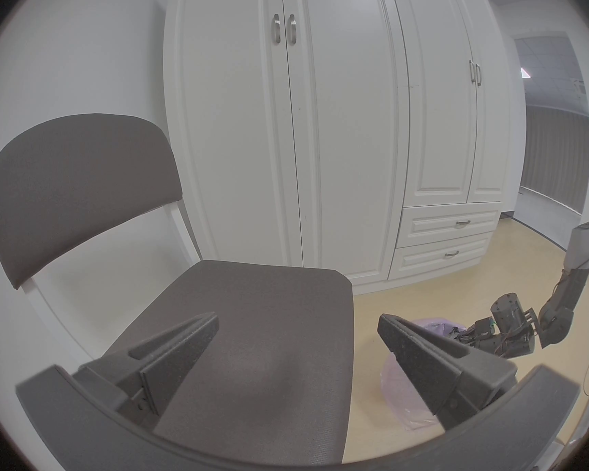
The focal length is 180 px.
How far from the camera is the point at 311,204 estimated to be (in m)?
0.588

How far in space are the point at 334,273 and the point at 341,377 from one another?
0.657 ft

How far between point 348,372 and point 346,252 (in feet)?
1.790

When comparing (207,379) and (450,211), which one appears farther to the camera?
(450,211)

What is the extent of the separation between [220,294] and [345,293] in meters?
0.225

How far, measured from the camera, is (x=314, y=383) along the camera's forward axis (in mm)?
162

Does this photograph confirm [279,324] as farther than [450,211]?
No

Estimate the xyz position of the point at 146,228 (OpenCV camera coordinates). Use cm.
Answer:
(-59.7, -2.5, 58.8)

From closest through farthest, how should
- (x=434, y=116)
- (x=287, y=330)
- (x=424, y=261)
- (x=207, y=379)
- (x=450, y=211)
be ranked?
(x=207, y=379) < (x=287, y=330) < (x=434, y=116) < (x=450, y=211) < (x=424, y=261)

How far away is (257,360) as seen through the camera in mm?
192

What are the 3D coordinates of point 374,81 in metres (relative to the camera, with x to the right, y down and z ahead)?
(0.249, -0.477, 0.406)

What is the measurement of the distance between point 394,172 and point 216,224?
2.148ft

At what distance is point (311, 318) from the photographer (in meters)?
0.246

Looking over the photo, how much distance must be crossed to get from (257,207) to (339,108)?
408mm

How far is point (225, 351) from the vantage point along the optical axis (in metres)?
0.204

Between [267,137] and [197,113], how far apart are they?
231 millimetres

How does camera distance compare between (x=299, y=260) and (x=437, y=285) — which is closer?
(x=299, y=260)

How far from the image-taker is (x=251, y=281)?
331 mm

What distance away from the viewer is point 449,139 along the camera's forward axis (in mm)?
488

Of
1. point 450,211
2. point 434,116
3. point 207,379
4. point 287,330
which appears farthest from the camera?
point 450,211

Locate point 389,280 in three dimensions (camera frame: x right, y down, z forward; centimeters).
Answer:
(46.7, 22.3, 79.8)

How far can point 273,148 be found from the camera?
1.628 ft

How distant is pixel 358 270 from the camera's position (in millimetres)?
741
